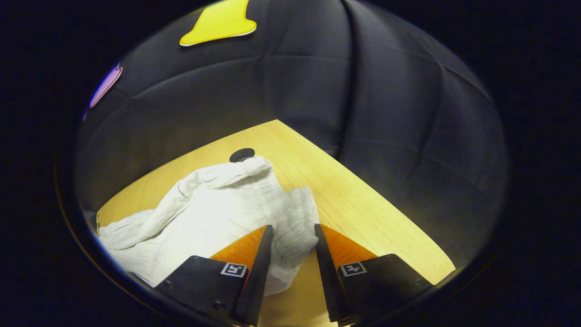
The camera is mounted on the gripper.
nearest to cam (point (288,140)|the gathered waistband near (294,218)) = gathered waistband near (294,218)
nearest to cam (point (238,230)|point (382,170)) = point (238,230)
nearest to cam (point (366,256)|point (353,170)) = point (366,256)
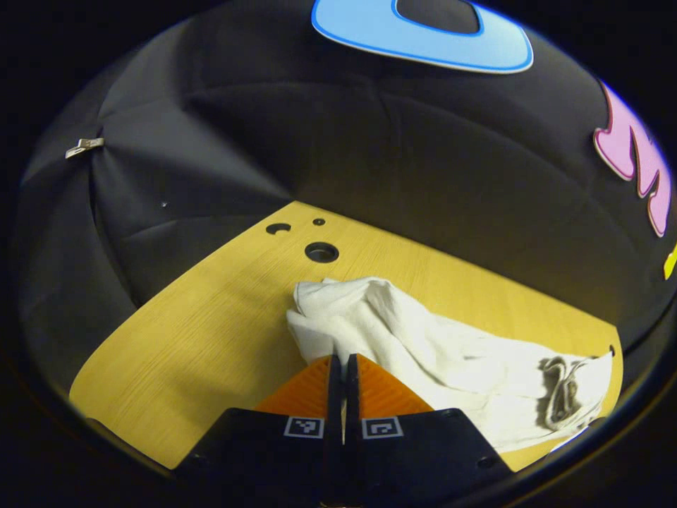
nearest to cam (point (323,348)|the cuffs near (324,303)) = point (323,348)
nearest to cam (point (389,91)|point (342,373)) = point (342,373)
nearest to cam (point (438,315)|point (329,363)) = point (329,363)
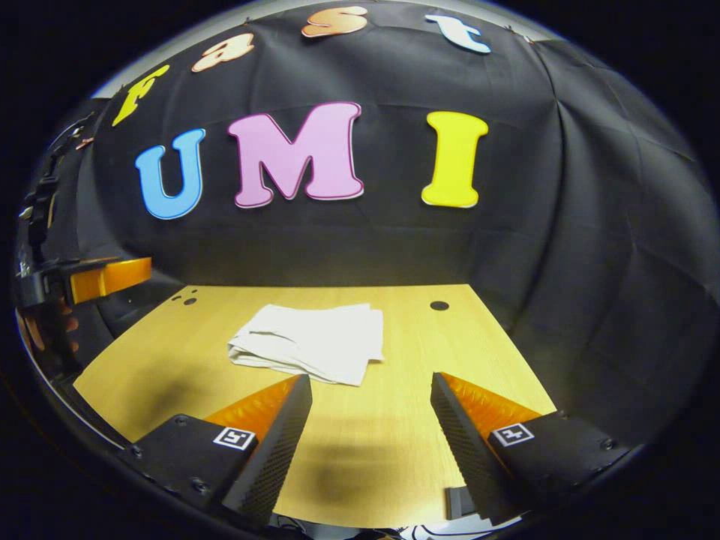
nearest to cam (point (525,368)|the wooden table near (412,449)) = wooden table near (412,449)
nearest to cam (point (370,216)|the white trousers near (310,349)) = white trousers near (310,349)
